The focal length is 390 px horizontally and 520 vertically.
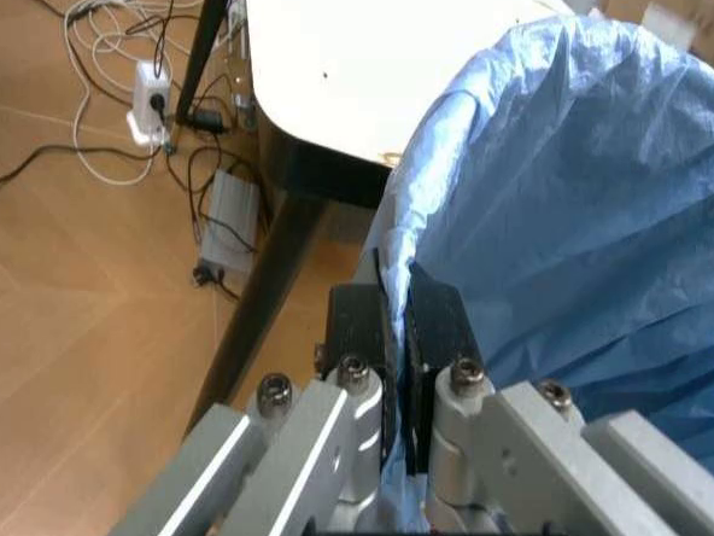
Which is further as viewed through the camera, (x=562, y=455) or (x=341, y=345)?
(x=341, y=345)

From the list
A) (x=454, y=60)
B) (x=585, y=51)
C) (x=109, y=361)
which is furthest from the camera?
(x=109, y=361)

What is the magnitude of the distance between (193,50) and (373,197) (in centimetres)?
87.2

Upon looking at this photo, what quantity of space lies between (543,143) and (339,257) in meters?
1.116

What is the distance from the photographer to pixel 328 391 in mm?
81

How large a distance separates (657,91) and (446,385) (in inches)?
6.09

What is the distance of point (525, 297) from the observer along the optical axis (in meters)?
0.215

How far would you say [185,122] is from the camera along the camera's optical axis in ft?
3.903

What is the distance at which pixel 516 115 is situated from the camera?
6.49 inches

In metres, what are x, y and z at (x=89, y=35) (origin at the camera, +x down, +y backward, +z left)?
(-0.527, -1.168, 0.809)

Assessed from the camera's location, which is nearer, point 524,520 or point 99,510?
point 524,520

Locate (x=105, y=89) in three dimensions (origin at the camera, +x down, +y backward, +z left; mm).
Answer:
(-384, -1110, 723)

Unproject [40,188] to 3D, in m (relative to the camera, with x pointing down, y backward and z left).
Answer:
(-0.139, -0.904, 0.745)

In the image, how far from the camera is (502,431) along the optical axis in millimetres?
75

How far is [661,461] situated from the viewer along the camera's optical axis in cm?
6.6

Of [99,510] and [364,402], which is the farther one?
[99,510]

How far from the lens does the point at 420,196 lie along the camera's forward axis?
125 mm

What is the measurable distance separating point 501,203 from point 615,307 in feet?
0.256

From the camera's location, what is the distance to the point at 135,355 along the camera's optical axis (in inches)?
33.40

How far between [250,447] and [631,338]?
210 mm

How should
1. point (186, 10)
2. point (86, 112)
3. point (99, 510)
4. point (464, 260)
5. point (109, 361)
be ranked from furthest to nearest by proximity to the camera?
1. point (186, 10)
2. point (86, 112)
3. point (109, 361)
4. point (99, 510)
5. point (464, 260)

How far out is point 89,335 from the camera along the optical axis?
821mm

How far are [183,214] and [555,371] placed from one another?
1043mm
